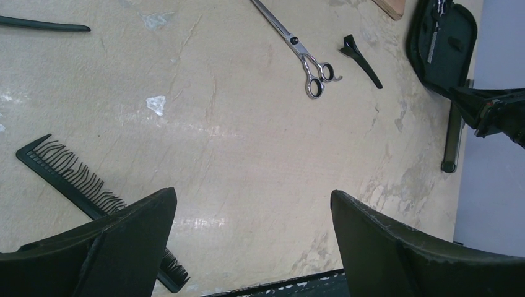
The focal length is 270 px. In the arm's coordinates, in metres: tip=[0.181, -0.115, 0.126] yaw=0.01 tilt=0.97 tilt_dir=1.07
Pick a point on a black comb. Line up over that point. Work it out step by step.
Black comb: at (46, 157)
Where the gripper would land: (180, 172)
Offset right in the picture ~ -0.096 m
Offset up in the picture ~ 0.017 m
Picture right, in the arm's axes = (cos(yaw), sin(yaw)) = (cos(0.01), sin(0.01)) = (1.000, 0.010)
Picture up, in the arm's axes = (-sin(yaw), cos(yaw)) = (-0.010, 1.000)
Move = offset right * picture right + offset up * picture up = -0.096 * (1.000, 0.010) + 0.017 * (-0.010, 1.000) = (-0.096, 0.016) m
Target = tip + move = (0.181, -0.115) + (-0.096, 0.016) = (0.085, -0.099) m
Distance to move = sqrt((-0.096)**2 + 0.016**2) = 0.097 m
Already lined up (within 0.02 m)? 0.097 >= 0.02, so no
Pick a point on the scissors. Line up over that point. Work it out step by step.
Scissors: at (294, 43)
Where the gripper would land: (180, 172)
Offset right in the picture ~ 0.130 m
Offset up in the picture ~ 0.144 m
Picture right, in the arm's axes = (cos(yaw), sin(yaw)) = (cos(0.01), sin(0.01)) = (1.000, 0.010)
Picture up, in the arm's axes = (-sin(yaw), cos(yaw)) = (-0.010, 1.000)
Move = offset right * picture right + offset up * picture up = 0.130 * (1.000, 0.010) + 0.144 * (-0.010, 1.000) = (0.129, 0.145) m
Target = tip + move = (0.181, -0.115) + (0.129, 0.145) = (0.310, 0.030) m
Distance to move = sqrt(0.129**2 + 0.145**2) = 0.194 m
Already lined up (within 0.02 m)? 0.194 >= 0.02, so no
